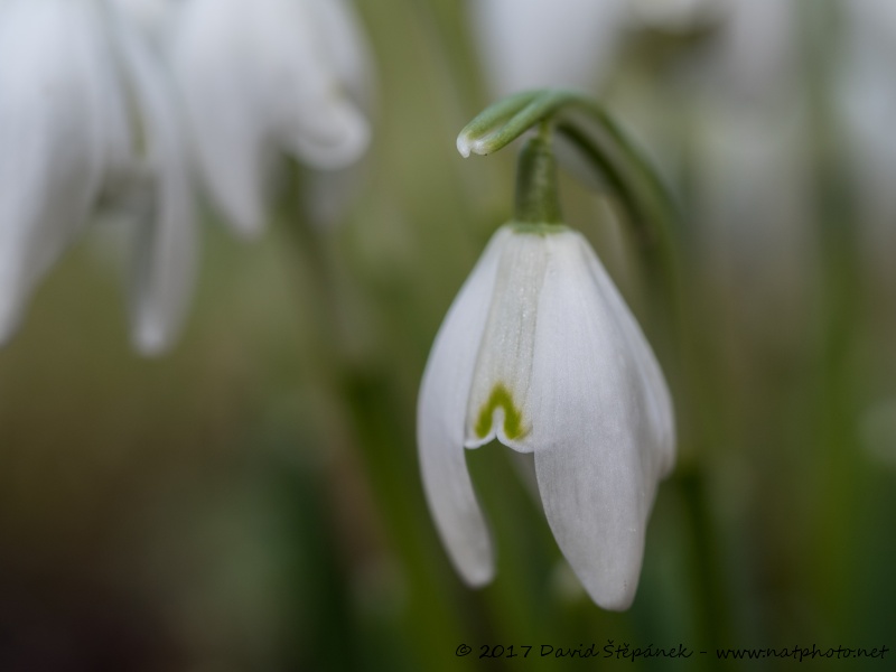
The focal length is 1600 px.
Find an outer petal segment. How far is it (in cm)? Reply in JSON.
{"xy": [596, 423], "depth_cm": 8.4}
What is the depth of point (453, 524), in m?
0.089
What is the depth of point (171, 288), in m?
0.108
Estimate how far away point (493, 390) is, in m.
0.086
